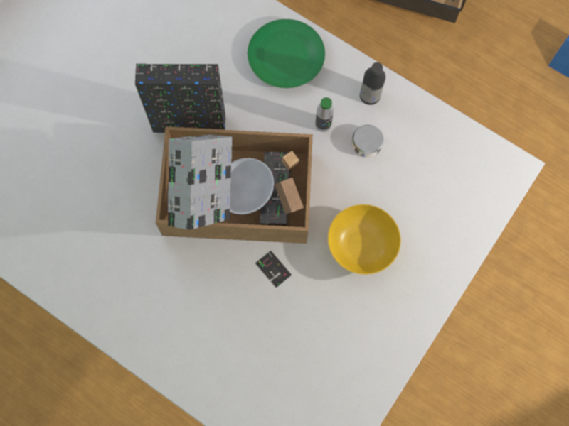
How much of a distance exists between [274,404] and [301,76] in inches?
35.29

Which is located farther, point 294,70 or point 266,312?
point 294,70

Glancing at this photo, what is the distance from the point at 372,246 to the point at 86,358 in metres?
1.343

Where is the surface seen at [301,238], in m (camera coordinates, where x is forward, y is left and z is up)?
(2.003, -0.043, -0.065)

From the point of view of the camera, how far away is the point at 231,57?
7.265 ft

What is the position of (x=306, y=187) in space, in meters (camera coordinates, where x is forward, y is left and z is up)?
(2.092, -0.058, 0.068)

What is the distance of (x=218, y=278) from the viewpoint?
202.1 cm

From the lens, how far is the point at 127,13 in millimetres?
2253

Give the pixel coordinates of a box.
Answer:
(181,95)

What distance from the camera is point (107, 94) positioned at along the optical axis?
2.175m

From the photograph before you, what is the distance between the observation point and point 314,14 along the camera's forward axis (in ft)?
10.891

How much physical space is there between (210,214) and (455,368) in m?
1.402

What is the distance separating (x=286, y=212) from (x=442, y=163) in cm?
46.7

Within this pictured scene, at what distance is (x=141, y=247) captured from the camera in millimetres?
2044

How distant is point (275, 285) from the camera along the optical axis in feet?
6.616

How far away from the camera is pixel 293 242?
2.046 meters

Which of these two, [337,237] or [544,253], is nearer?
[337,237]

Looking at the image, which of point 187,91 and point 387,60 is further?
point 387,60
